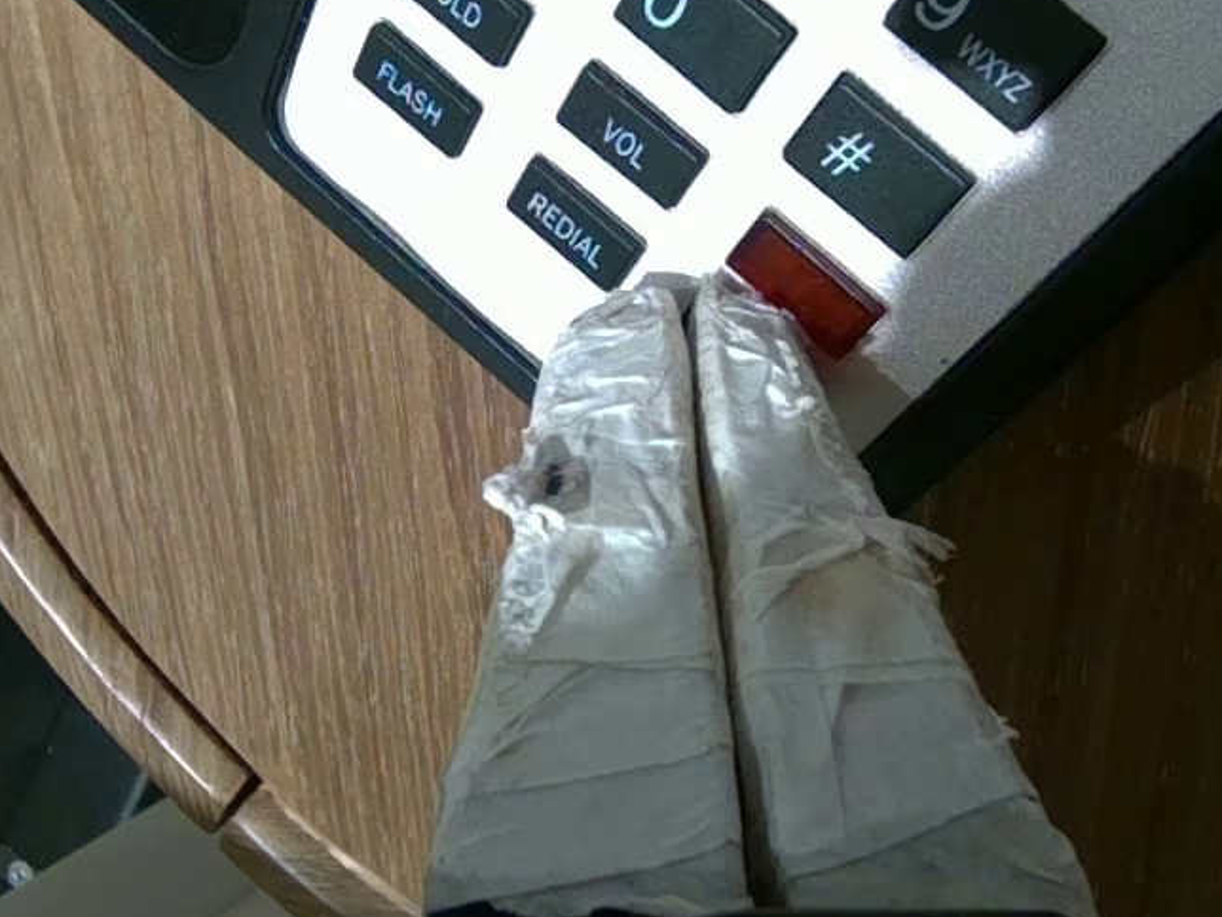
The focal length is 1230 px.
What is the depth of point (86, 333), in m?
0.214
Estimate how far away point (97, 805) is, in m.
0.487
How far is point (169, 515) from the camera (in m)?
0.222
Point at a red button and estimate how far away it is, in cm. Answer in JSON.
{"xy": [803, 281], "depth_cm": 11.6}
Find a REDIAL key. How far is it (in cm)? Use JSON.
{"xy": [575, 226], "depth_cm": 12.5}
